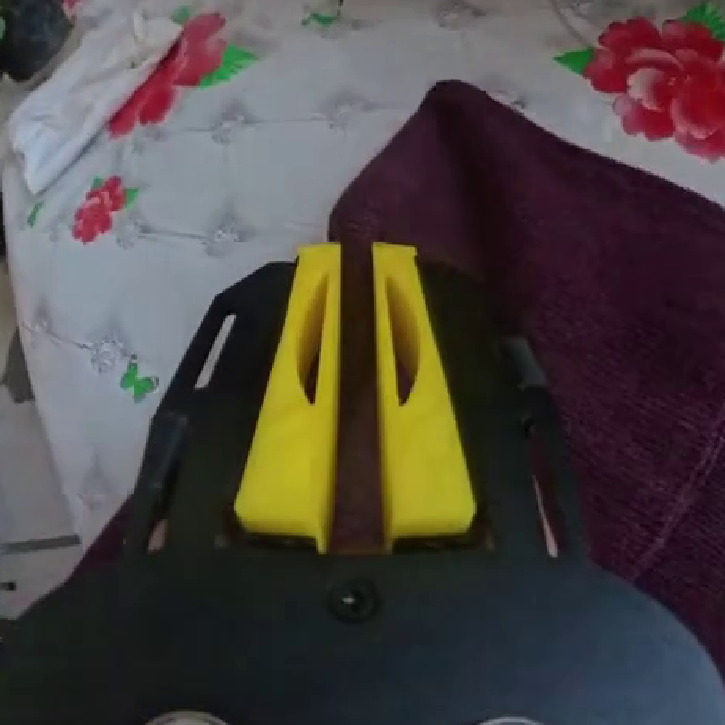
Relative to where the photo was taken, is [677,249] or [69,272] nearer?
[677,249]

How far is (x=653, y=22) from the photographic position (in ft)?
0.813

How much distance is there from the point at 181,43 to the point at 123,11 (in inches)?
11.16

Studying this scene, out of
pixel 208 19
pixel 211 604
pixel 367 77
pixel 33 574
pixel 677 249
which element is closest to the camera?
pixel 211 604

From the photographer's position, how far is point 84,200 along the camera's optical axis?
0.414 meters

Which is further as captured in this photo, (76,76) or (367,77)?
(76,76)

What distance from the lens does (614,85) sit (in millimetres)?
254

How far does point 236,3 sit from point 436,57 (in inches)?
12.37

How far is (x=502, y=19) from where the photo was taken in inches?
11.55

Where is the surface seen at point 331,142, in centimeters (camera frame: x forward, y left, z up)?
(32.0, 2.4, 17.3)

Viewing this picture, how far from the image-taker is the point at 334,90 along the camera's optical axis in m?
0.332

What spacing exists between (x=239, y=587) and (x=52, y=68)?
2.977 feet

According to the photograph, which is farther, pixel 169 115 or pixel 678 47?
pixel 169 115

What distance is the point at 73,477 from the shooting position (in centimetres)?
33.4

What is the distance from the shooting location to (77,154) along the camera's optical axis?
1.449ft

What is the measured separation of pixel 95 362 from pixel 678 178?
1.552ft

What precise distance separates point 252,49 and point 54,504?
1798 mm

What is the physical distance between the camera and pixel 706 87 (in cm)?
22.9

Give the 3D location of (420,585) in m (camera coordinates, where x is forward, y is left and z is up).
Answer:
(0.054, -0.008, -0.029)

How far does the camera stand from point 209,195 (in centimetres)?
34.9

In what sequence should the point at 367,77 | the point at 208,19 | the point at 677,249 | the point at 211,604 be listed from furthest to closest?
the point at 208,19
the point at 367,77
the point at 677,249
the point at 211,604

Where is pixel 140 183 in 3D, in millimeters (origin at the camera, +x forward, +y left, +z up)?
(386, 227, 173)

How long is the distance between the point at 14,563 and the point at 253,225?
203.9cm
